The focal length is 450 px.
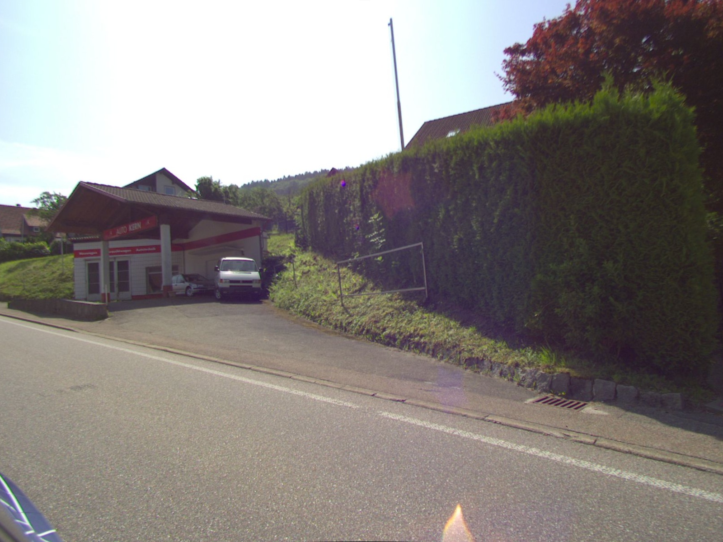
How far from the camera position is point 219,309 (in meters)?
17.3

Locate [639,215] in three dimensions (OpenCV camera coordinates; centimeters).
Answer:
(338, -66, 544)

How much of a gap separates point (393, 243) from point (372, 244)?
5.09 feet

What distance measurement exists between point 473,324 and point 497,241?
158cm

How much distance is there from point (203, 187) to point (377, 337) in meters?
39.0

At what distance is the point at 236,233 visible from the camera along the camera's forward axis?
27146 millimetres

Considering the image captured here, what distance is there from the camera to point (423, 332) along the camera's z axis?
8420 millimetres

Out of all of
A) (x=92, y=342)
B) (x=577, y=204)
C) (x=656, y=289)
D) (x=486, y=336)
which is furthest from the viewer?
(x=92, y=342)

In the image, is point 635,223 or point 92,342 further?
point 92,342

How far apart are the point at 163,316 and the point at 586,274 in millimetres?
13437

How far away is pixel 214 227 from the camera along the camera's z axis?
1123 inches

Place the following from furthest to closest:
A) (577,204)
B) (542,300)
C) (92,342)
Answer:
1. (92,342)
2. (542,300)
3. (577,204)

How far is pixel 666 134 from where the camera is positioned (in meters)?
5.24

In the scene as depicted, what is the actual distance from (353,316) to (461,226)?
4.73 meters

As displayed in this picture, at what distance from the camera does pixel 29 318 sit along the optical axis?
17725 mm

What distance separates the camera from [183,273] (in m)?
30.5

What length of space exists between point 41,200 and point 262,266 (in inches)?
1191

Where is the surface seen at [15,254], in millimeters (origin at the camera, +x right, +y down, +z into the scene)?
(-33092, -1477, 43514)

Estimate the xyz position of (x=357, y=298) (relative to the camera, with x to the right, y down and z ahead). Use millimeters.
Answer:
(-112, 773, 12950)

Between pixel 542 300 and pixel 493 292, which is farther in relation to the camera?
pixel 493 292

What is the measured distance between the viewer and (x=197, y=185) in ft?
146

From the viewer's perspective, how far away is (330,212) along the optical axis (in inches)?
717

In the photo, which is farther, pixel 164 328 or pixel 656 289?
pixel 164 328
